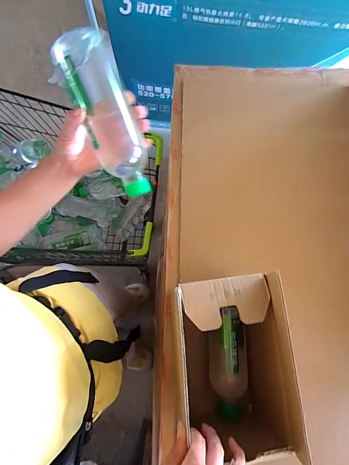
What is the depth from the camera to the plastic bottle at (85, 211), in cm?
85.0
